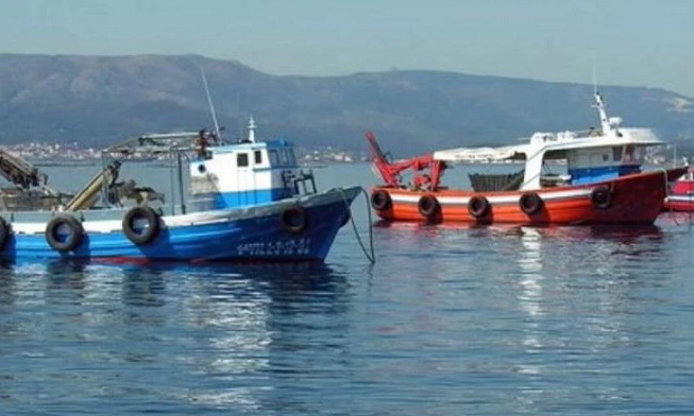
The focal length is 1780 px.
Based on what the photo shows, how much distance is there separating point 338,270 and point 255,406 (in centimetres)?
2466

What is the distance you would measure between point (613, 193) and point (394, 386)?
4403cm

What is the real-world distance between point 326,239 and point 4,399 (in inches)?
991

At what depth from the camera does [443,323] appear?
35.3 meters

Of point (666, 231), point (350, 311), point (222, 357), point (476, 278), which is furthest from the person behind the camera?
point (666, 231)

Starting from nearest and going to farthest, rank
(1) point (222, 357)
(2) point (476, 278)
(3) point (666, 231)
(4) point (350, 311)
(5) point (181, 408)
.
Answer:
(5) point (181, 408) < (1) point (222, 357) < (4) point (350, 311) < (2) point (476, 278) < (3) point (666, 231)

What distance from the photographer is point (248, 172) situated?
1945 inches

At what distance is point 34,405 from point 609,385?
8.37m

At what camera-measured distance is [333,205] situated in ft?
160

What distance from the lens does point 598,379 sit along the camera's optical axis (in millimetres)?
26949

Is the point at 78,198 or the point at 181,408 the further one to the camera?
the point at 78,198

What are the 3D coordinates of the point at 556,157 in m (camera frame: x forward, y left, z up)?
(71.69, -8.43, 2.03)

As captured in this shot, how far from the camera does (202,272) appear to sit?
46964mm

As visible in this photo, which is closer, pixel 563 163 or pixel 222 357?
pixel 222 357

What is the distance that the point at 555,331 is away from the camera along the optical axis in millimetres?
33780

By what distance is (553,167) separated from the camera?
242 feet

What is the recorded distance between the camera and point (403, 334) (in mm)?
33256

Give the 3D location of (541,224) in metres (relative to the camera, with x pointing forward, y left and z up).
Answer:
(69.98, -7.65, -0.65)

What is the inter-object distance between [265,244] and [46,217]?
6.79 meters

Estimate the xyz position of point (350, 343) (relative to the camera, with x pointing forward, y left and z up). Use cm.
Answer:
(3195, -6, -243)

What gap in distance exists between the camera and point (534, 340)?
32.3 metres

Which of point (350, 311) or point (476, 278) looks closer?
point (350, 311)

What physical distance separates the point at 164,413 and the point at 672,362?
9259 millimetres
